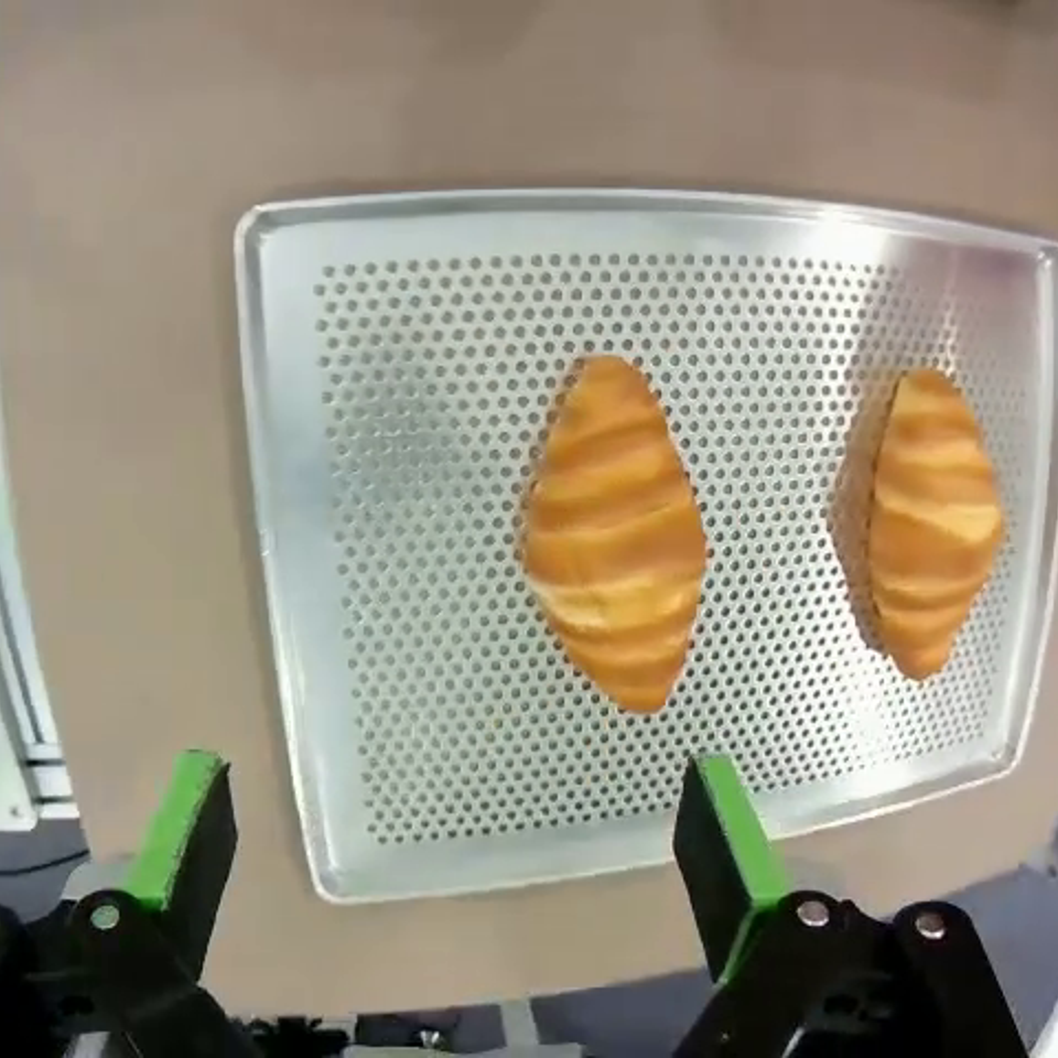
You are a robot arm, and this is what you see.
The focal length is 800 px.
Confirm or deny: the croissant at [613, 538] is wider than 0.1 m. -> no
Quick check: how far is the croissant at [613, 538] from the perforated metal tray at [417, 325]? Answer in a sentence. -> I get 0.112 m.
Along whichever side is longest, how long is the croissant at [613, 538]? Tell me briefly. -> around 0.123 m
